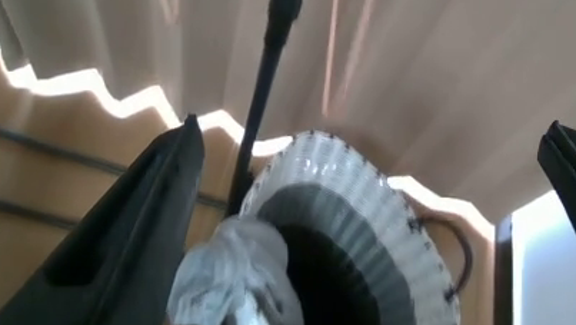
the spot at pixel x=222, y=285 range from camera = 0.612 m
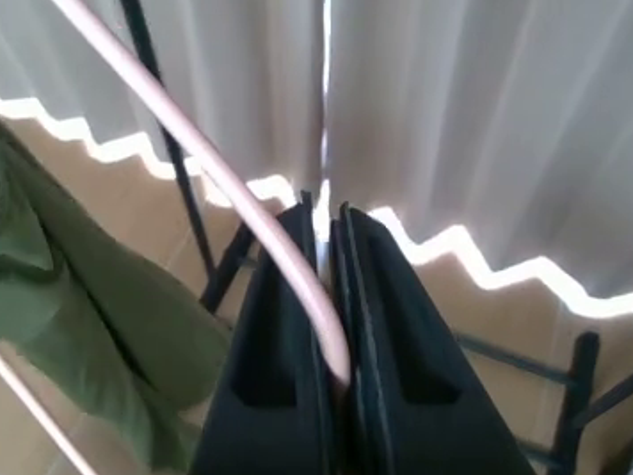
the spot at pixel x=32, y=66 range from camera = 1.110 m
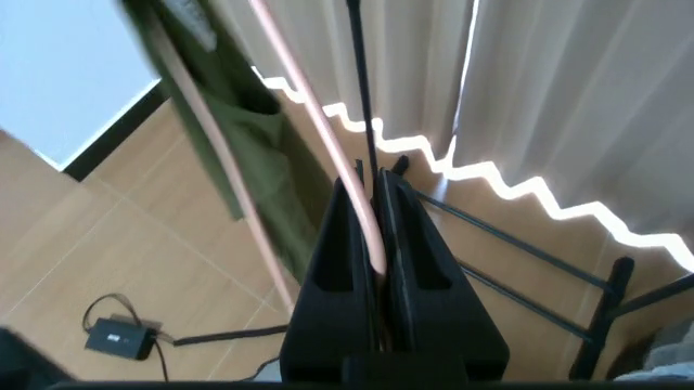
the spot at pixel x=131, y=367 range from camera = 1.080 m
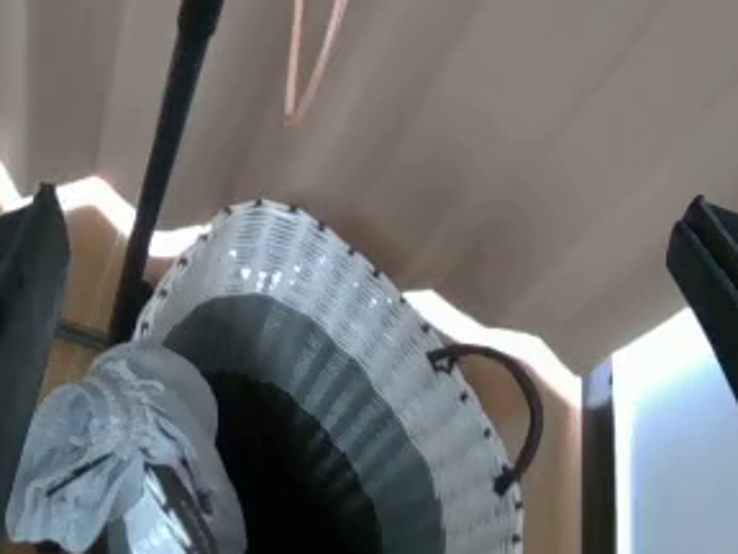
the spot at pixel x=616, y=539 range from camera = 1.181 m
